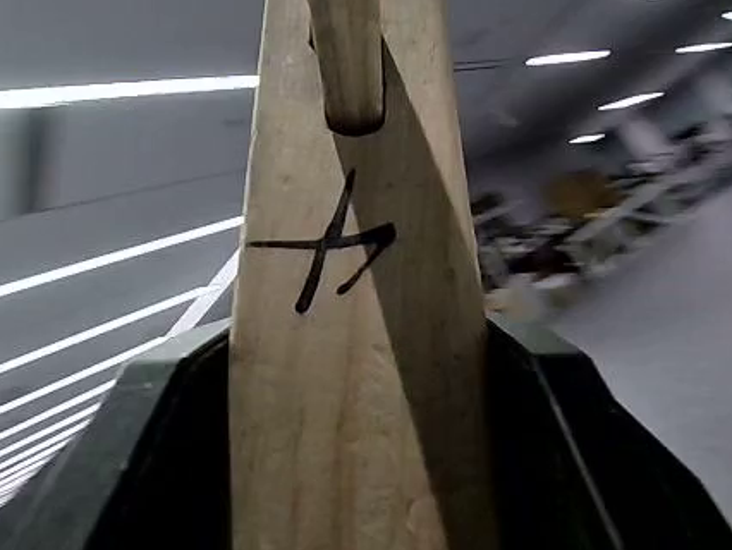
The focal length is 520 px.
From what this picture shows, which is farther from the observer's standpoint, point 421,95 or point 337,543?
point 421,95

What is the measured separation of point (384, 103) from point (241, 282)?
43 millimetres

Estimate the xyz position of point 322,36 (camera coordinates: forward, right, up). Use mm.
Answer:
(84, -7, 38)

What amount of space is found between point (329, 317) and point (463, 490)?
1.30 inches

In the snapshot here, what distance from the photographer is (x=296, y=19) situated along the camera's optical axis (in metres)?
0.111

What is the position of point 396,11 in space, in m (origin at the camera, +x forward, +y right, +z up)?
(0.112, 0.006, 0.055)

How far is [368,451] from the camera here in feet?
0.250

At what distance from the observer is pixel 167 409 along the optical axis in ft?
0.214

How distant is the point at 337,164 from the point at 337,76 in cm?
1.5

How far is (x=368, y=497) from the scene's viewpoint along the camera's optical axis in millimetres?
74

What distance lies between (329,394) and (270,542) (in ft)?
0.073

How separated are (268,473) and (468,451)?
1.16 inches

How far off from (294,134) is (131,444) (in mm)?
62

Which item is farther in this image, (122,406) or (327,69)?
(327,69)

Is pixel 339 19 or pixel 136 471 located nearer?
pixel 136 471

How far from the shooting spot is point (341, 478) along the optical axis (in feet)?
0.245

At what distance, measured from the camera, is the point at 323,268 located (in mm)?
87

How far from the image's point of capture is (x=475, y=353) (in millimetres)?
82

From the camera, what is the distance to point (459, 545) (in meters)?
0.071

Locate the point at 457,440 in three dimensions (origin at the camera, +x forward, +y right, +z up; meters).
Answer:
(0.076, 0.014, -0.025)

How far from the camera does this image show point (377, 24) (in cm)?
8.5
